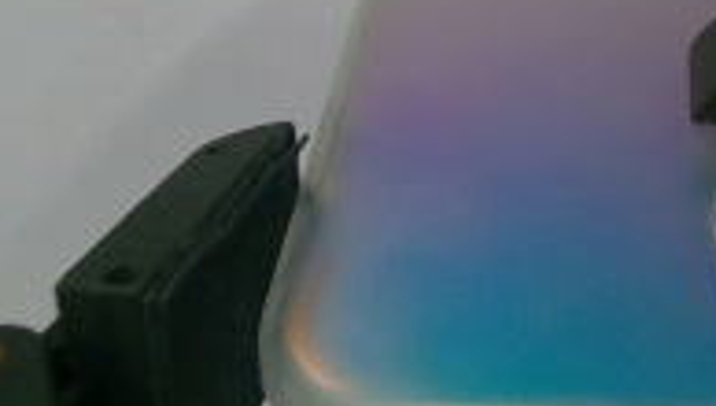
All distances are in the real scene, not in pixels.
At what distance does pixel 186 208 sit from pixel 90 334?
1.5 cm

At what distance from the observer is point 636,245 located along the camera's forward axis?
0.085 metres

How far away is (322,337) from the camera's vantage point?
0.275 ft

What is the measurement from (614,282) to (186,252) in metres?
0.043

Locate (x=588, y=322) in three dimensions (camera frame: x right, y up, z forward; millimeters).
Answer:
(24, -12, 80)

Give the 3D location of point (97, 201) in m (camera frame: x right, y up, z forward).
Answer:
(-0.074, 0.001, 0.251)

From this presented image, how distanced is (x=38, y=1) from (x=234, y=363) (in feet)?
0.749

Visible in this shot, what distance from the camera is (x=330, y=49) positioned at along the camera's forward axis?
26.2cm

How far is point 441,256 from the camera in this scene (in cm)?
8.8

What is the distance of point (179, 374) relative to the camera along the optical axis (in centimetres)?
7.3

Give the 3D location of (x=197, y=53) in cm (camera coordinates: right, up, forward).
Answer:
(-5.0, 4.8, 26.5)

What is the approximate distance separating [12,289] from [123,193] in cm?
3.8

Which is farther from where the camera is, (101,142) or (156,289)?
(101,142)

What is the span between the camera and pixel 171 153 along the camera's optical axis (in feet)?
0.834

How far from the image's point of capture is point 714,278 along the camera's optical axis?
81 mm

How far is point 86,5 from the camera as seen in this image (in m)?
0.274

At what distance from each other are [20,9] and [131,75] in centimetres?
4.5

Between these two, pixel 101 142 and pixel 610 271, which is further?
pixel 101 142

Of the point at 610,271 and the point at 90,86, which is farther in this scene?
the point at 90,86

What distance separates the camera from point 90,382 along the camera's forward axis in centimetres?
7.2

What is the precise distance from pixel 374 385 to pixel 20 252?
0.193 m
